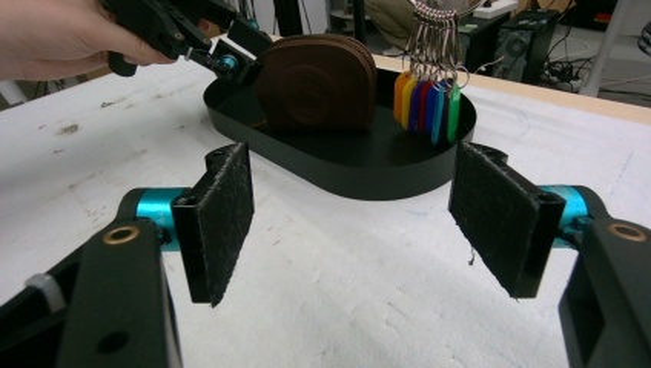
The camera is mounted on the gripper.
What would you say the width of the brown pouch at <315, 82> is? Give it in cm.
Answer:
10.6
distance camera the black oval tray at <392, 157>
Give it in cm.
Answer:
27.7
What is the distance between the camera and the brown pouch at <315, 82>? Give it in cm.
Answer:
28.5
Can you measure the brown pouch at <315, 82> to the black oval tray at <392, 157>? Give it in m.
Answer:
0.092
